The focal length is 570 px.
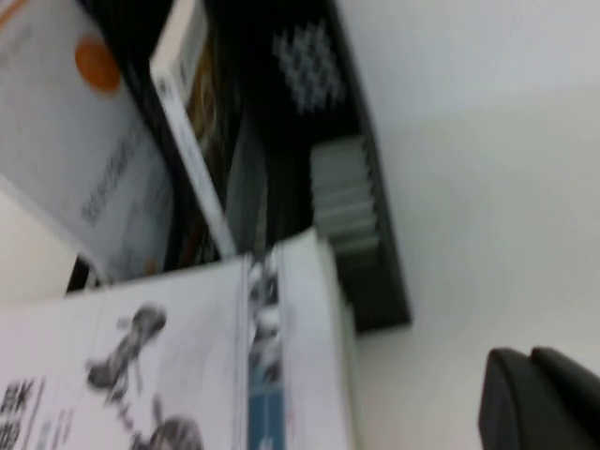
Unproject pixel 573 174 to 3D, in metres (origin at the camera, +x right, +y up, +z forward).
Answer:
(0.242, 0.055, 0.505)

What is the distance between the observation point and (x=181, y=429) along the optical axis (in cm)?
31.9

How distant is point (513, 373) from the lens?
0.334 feet

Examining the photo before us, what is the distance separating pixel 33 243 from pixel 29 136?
27.5 cm

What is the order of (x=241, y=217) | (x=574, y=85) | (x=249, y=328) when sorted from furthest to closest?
(x=574, y=85) > (x=241, y=217) > (x=249, y=328)

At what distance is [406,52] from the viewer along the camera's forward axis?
22.03 inches

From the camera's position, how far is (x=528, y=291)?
0.441 metres

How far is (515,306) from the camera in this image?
17.17 inches

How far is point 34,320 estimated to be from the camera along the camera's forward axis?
0.407m

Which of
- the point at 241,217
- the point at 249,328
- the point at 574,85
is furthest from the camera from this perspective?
the point at 574,85

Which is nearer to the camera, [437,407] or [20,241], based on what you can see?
[437,407]

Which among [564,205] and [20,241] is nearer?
[564,205]

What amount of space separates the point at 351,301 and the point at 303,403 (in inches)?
5.12

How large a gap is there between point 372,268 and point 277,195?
5.91 inches

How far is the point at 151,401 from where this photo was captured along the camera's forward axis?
13.29 inches

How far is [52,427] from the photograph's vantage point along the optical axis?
347 mm

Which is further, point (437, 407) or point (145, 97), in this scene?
point (145, 97)

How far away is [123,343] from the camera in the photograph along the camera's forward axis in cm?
37.1

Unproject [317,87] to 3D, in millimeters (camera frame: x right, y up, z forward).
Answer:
(18, 146, 556)

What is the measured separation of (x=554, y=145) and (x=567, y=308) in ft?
0.598

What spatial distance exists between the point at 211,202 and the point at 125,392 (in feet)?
0.470

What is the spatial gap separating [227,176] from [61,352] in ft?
0.571

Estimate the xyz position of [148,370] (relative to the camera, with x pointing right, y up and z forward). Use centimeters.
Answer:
(-9.2, -8.2, 35.3)
